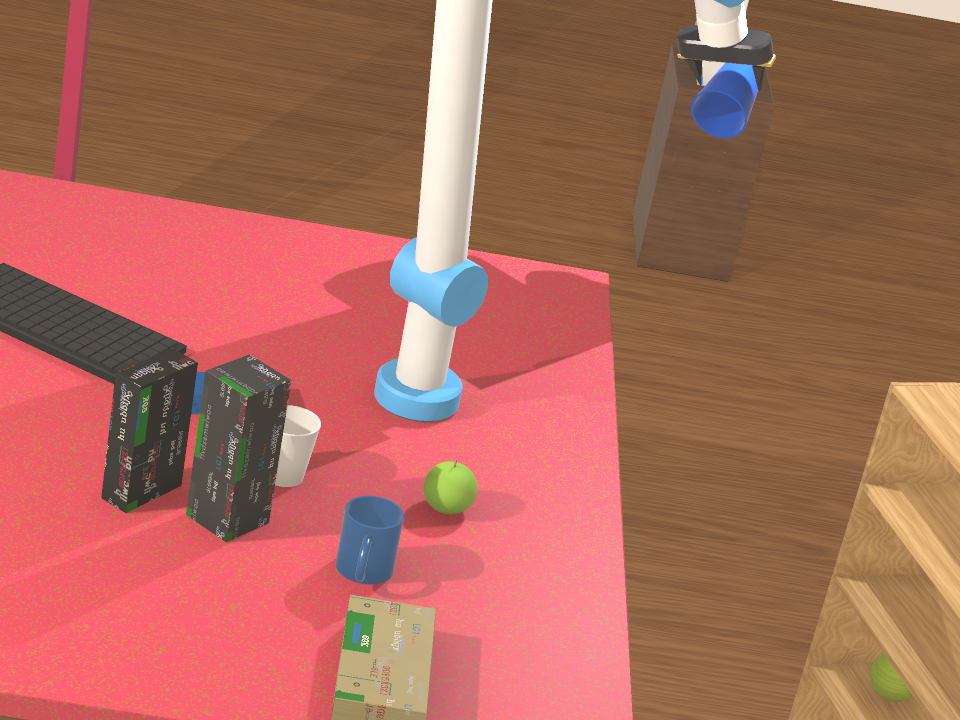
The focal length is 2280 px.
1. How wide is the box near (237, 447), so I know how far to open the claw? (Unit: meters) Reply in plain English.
I'd estimate 0.09 m.
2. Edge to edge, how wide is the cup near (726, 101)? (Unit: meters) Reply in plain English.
It measures about 0.07 m.
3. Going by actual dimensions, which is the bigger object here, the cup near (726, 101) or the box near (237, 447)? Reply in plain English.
It's the box.
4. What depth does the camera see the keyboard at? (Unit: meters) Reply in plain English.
The depth is 2.92 m.
